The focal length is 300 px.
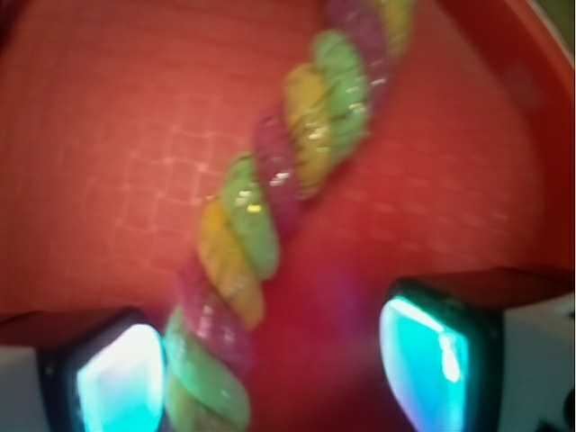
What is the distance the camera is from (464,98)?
0.082 meters

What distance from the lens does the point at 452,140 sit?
0.082 metres

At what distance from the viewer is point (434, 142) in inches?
3.20

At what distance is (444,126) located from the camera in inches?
3.21
